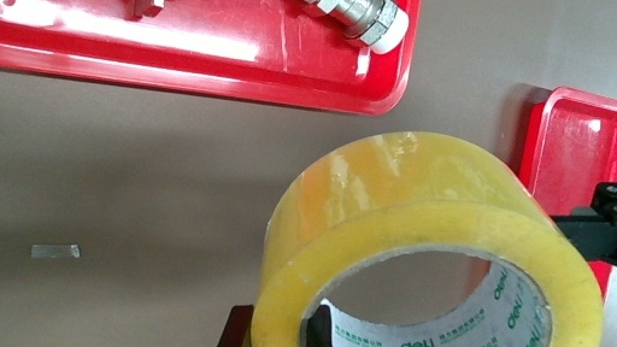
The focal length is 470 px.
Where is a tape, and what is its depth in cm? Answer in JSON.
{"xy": [385, 198], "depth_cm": 12.8}
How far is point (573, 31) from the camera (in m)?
0.59
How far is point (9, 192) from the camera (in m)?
0.29
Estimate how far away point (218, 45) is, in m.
0.34
